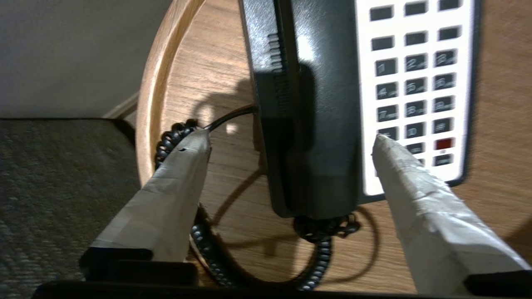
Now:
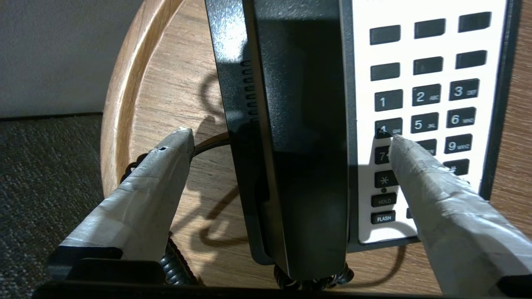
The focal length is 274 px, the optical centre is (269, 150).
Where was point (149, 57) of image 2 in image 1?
[180, 40]
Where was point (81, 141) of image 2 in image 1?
[88, 142]
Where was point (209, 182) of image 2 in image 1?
[231, 151]
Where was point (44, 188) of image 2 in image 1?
[58, 182]
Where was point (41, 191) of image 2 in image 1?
[56, 184]
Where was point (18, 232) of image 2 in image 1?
[38, 220]
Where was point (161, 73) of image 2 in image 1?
[190, 55]
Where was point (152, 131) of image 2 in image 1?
[181, 105]
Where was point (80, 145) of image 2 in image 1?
[87, 145]
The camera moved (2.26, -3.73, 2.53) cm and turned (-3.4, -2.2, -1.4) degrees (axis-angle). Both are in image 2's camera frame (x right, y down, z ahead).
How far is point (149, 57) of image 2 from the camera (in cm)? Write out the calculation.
Match in image 1: (180, 40)
Lens distortion: small
With the camera's turn undone = (180, 40) rotated by (3.4, 2.2, 1.4) degrees = (192, 20)
Shift in x = 192 - 149 = 43 px
Pixels from centre = 192 - 269 = -77 px
Depth = (focal length * move right - pixels from centre * move ahead) / shift = (274 * 2.26 - (-77) * 2.53) / 43 = (619.24 - (-194.81)) / 43 = 814.05 / 43 = 18.9 cm
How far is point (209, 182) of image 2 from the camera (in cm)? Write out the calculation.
Match in image 1: (231, 151)
Lens distortion: small
With the camera's turn undone = (231, 151) rotated by (3.4, 2.2, 1.4) degrees = (242, 134)
Shift in y = 134 - 182 = -48 px
Pixels from centre = 134 - 150 = -16 px
Depth = (focal length * move down - pixels from centre * move ahead) / shift = (274 * (-3.73) - (-16) * 2.53) / (-48) = (-1022.02 - (-40.48)) / (-48) = -981.54 / (-48) = 20.4 cm
